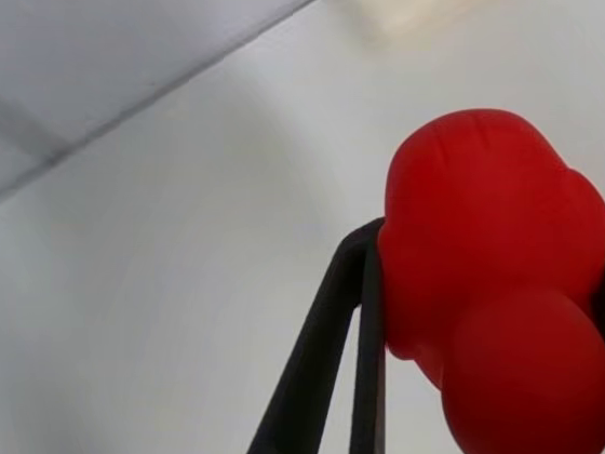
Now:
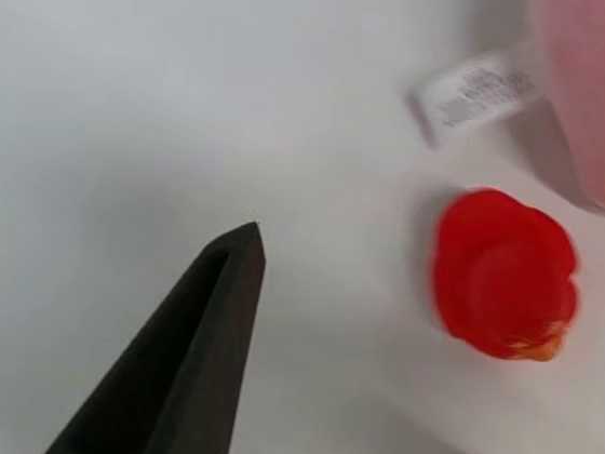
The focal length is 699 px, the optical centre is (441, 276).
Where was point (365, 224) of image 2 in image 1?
out of view
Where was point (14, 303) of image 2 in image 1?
[600, 25]
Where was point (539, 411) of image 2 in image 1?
out of view
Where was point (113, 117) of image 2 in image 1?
out of view
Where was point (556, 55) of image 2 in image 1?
out of view
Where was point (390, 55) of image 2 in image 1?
out of view
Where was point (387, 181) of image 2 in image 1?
out of view
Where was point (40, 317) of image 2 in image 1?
out of view
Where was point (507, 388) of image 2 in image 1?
out of view
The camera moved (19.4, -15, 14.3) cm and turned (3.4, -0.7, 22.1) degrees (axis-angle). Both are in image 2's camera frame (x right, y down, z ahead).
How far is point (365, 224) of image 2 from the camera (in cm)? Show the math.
In image 1: out of view, so can't triangulate
Depth by eye: about 23.8 cm
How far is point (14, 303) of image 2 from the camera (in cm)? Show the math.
In image 1: (600, 25)
Lens distortion: small
With the camera's turn undone = (600, 25) rotated by (-3.4, 0.7, -22.1) degrees = (509, 28)
Disparity in x = 509 - 14 = 495 px
Pixels from centre = 509 - 441 = 68 px
Depth = (focal length * move right - pixels from centre * move ahead) / disparity = (699 * 19.4 - 68 * 14.3) / 495 = (13560.6 - 972.4) / 495 = 12588.2 / 495 = 25.4 cm
